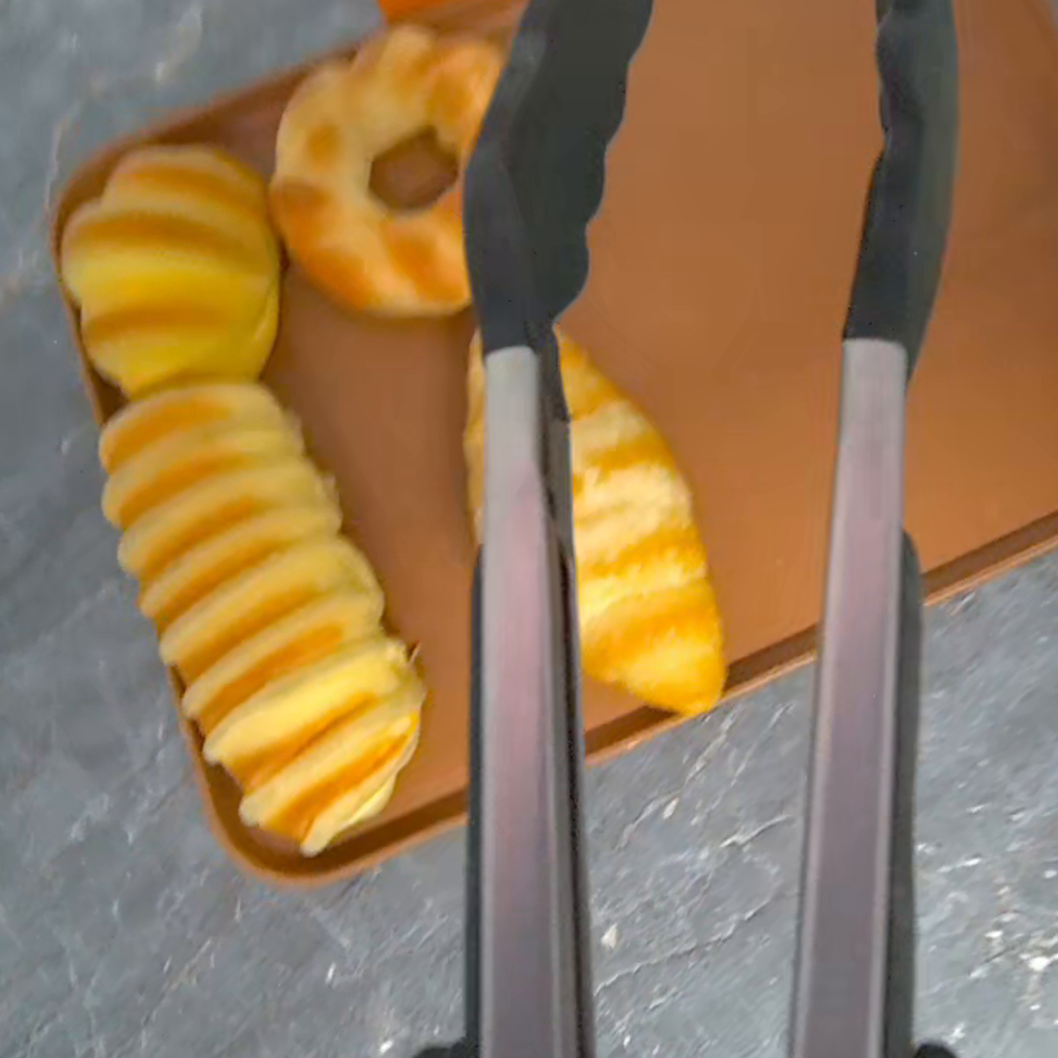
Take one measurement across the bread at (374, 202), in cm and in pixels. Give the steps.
Actual size ≈ 10.2 cm
Endpoints: (359, 309), (399, 27)
Size in the image = √((399 - 359)² + (309 - 27)²) = 285 px
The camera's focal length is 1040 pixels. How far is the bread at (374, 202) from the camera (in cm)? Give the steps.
Depth = focal length × actual size / size in the image = 1040 × 10.2 / 285 = 37.2 cm
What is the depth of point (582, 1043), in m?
0.086
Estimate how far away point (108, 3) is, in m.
0.420
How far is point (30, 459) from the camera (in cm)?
37.6
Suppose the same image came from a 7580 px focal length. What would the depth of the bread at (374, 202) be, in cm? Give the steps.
Depth = focal length × actual size / size in the image = 7580 × 10.2 / 285 = 271.3 cm
